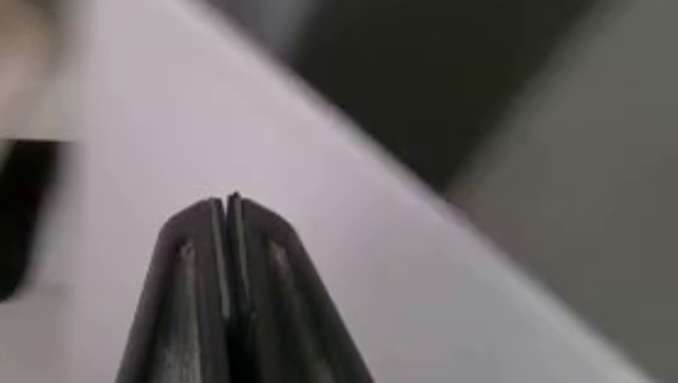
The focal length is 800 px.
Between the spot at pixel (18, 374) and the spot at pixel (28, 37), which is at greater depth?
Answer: The spot at pixel (18, 374)
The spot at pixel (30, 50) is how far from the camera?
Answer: 48.7 cm
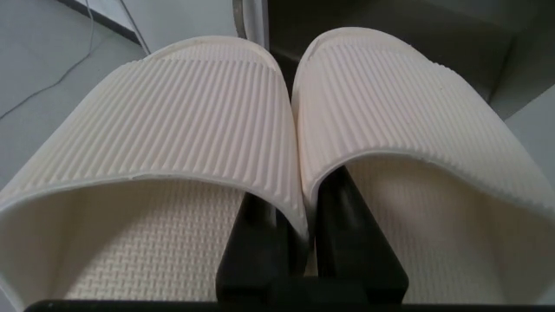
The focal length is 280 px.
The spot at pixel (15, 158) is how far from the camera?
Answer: 105.1 cm
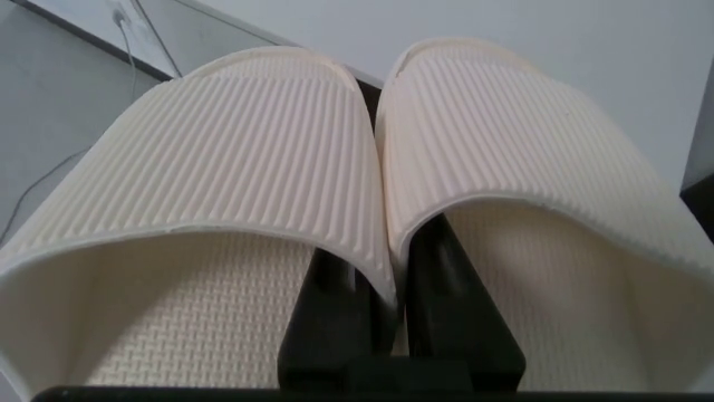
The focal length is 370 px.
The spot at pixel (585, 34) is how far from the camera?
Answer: 38.8 cm
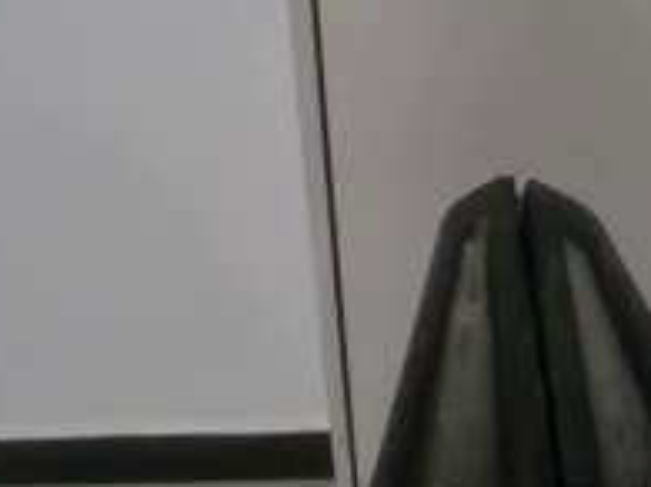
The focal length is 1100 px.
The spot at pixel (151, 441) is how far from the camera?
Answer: 102.9 cm
